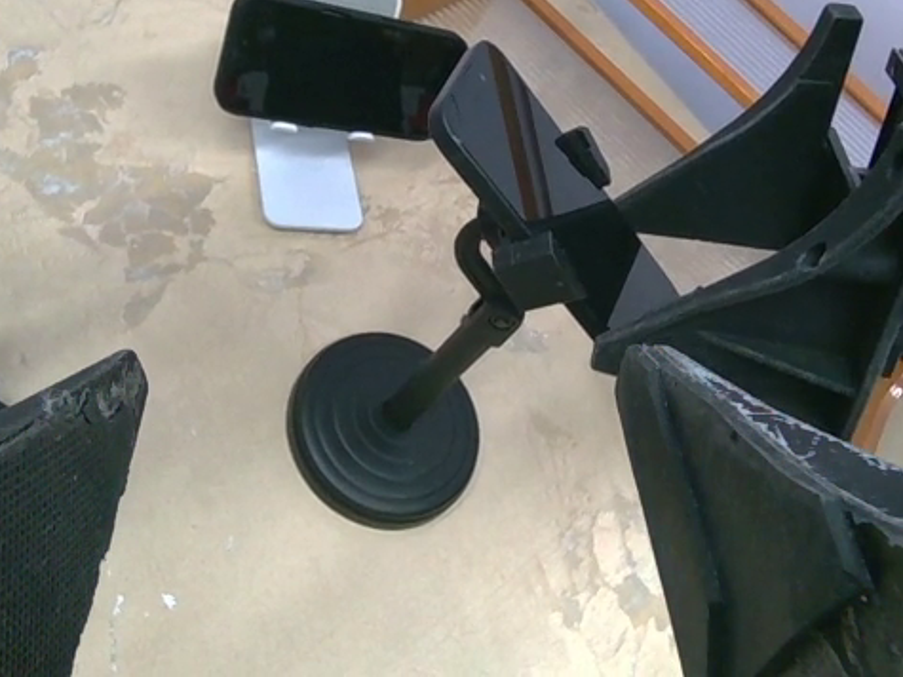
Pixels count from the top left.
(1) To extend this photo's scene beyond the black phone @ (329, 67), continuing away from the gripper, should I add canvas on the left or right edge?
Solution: Left.
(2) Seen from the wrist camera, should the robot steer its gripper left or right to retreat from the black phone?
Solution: Right.
